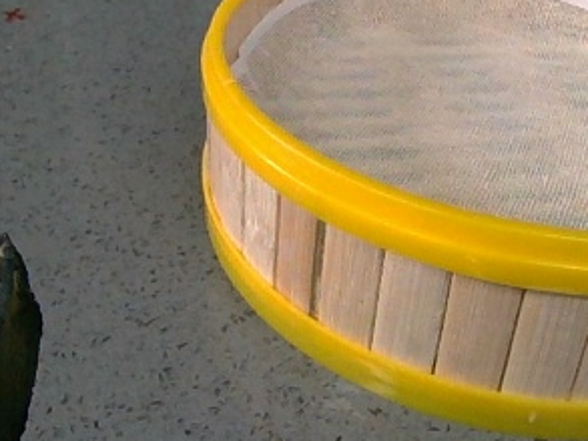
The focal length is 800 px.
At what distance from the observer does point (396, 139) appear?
28.4cm

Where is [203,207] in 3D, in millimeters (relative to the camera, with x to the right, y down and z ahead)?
(-33, -5, 293)

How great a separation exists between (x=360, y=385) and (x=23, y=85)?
0.723 ft

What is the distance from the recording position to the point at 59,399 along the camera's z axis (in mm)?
223

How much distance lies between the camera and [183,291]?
0.26 metres

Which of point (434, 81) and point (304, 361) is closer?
point (304, 361)

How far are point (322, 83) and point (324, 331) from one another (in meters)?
0.12

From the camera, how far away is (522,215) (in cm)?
25.2

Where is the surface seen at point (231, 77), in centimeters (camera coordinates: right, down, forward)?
(-1.9, -4.3, 23.8)

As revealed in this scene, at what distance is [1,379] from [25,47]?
335 millimetres

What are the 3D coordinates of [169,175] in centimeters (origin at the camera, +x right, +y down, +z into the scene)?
(-4.8, -1.8, 30.8)

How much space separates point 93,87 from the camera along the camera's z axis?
0.36 m

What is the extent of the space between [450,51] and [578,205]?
11.1 centimetres

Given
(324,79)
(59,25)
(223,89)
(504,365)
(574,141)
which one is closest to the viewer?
(504,365)

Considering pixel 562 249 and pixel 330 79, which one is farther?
pixel 330 79

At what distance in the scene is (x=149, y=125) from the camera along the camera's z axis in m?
0.34

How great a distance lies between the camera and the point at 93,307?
0.25 meters

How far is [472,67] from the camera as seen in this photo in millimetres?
330

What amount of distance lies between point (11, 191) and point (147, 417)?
4.64 inches

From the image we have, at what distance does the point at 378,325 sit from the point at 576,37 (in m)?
0.20

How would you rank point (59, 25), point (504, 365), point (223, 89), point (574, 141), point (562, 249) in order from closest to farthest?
point (562, 249), point (504, 365), point (223, 89), point (574, 141), point (59, 25)

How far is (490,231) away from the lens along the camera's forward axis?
18.7 centimetres
